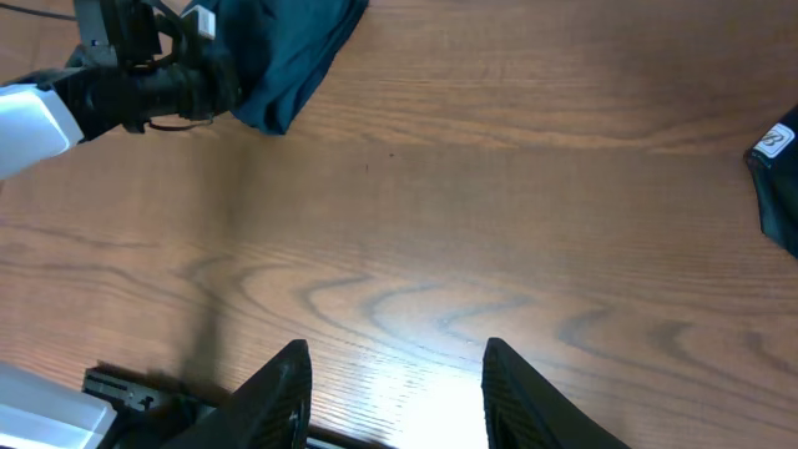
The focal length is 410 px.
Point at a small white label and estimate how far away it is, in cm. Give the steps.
Position in the image: (779, 136)
Edges: (763, 152), (788, 127)
Apparent size = √((788 − 763)² + (152 − 127)²) = 35 px
True size ≈ 3.4 cm
Depth = focal length × true size ÷ apparent size = 410 × 3.4 ÷ 35 = 39.8 cm
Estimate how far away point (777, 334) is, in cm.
38.9
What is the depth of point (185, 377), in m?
0.60
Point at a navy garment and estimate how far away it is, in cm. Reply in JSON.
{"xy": [283, 36], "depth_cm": 59.5}
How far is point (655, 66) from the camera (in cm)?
45.8
